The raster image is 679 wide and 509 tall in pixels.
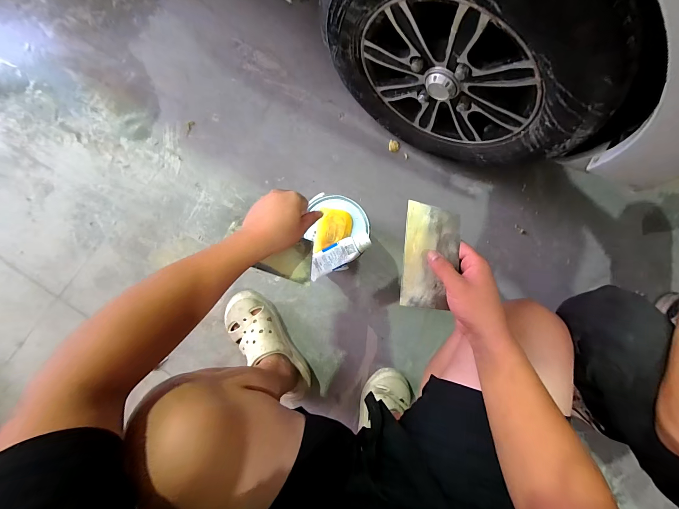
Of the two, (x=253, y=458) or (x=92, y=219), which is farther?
(x=92, y=219)

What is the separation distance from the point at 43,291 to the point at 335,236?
0.71 m

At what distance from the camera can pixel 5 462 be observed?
209mm

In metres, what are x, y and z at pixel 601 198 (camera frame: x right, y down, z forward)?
(0.719, -0.154, 0.808)

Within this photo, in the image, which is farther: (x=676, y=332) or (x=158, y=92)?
(x=158, y=92)

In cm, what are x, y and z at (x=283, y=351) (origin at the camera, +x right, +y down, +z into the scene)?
(-12.4, 21.4, 65.3)

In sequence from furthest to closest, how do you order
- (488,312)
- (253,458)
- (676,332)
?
(676,332) → (488,312) → (253,458)

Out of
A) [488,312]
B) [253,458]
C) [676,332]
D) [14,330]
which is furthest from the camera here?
[14,330]

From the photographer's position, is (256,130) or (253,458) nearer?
(253,458)

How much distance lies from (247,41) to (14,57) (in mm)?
532

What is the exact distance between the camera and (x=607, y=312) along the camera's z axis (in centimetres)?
42.1

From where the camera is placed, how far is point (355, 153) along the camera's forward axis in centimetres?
75.5

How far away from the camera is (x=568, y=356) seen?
438mm

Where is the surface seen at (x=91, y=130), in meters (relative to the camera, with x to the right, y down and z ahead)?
(-0.594, -0.298, 0.705)

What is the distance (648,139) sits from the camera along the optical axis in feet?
1.15

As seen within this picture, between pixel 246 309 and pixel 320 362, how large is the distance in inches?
9.45

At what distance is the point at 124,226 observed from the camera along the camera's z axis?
2.344 ft

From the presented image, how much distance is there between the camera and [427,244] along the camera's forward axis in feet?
1.36

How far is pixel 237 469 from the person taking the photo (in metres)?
0.29

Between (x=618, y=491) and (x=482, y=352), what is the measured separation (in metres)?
0.92

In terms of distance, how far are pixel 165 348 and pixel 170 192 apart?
526mm

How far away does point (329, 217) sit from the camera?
0.59 metres

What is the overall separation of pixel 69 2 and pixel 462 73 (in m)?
0.92
